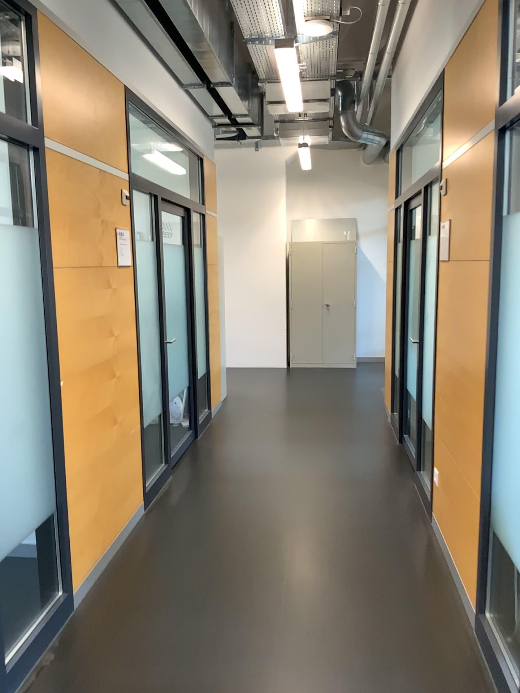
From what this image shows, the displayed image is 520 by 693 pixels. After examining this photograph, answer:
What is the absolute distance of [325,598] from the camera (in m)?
2.70

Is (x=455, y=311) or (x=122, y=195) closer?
(x=455, y=311)

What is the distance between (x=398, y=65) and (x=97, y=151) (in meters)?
2.85

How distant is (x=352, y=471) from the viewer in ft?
14.2

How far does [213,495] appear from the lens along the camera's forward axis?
3.92 m

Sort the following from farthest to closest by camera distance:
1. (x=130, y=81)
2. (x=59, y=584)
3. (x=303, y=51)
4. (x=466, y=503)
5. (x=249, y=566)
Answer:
1. (x=303, y=51)
2. (x=130, y=81)
3. (x=249, y=566)
4. (x=466, y=503)
5. (x=59, y=584)

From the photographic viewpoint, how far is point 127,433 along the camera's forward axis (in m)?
3.36

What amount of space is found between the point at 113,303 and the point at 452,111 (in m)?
2.02

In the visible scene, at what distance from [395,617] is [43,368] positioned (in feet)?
6.14

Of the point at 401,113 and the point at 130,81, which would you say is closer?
the point at 130,81

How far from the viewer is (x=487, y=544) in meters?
2.40

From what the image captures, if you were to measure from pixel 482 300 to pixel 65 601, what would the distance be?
223 cm

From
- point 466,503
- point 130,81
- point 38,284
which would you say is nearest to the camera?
point 38,284

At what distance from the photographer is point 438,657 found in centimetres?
229

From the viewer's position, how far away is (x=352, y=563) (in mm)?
3012

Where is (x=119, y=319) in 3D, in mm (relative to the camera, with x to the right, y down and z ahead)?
(-793, -110, 3268)

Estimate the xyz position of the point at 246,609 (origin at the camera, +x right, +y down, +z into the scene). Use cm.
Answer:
(-6, 124, 263)

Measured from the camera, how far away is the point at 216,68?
441 cm

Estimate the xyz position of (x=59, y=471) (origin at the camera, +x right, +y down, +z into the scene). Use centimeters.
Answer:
(-88, 58, 253)

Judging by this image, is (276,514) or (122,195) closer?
(122,195)

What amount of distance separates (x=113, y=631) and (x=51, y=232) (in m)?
1.73

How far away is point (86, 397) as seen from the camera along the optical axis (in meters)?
2.81

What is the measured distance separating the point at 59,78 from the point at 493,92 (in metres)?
1.80
